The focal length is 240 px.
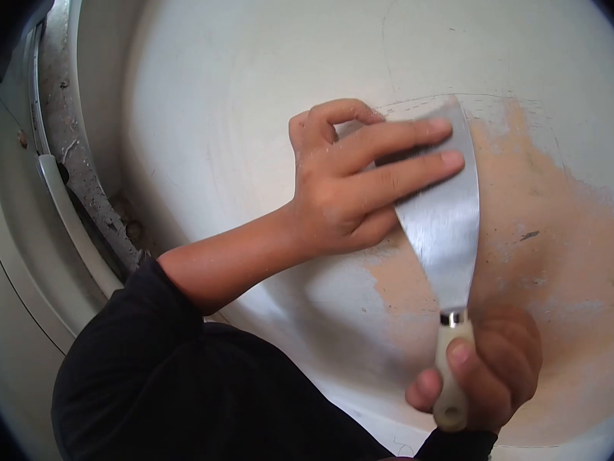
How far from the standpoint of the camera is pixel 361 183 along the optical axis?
13.2 centimetres

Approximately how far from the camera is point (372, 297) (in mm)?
291

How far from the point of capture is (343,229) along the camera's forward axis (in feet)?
0.52

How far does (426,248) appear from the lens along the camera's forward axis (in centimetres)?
12.7

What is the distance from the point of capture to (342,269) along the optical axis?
29.3 centimetres

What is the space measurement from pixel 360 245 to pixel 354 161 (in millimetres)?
60

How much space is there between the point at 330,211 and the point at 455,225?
0.07 metres

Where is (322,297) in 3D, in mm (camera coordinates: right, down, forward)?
(24, 107, 371)

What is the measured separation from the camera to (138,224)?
3.710 ft

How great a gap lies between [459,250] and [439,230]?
0.67 inches

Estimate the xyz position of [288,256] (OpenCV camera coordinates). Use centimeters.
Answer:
(-1.7, 2.3, 21.0)

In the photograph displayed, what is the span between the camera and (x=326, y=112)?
0.453 feet

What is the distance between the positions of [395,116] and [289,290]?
0.35 meters

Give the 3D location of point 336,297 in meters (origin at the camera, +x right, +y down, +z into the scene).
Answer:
(0.043, 0.100, 0.342)

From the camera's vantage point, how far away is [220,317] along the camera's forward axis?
47.37 inches

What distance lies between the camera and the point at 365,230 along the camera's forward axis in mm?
159
